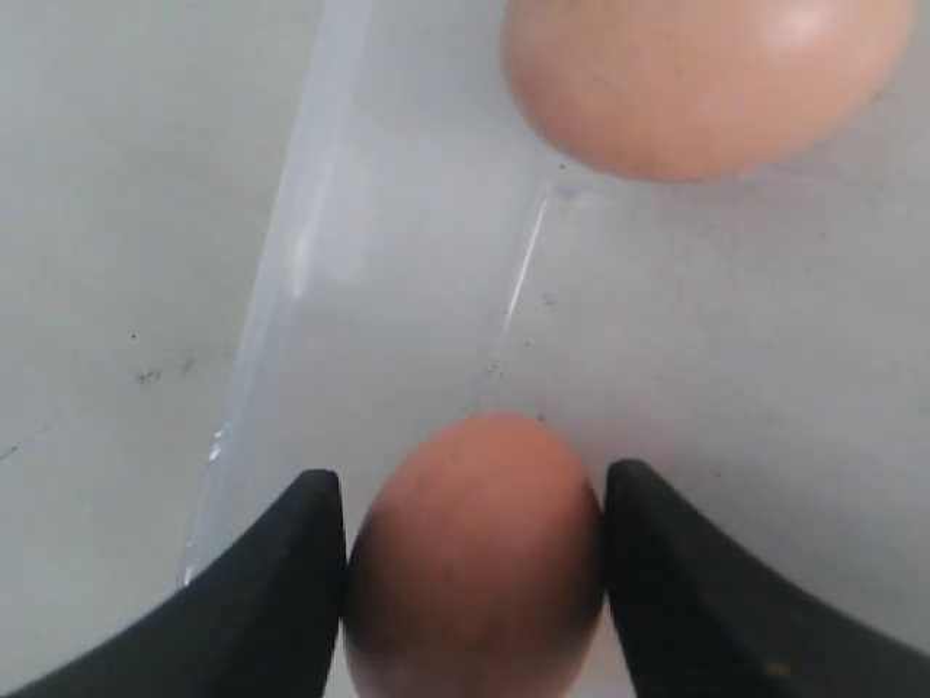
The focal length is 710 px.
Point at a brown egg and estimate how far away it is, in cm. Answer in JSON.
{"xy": [475, 592], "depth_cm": 9.7}
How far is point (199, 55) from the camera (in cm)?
24.8
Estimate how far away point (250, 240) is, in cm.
22.0
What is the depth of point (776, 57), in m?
0.085
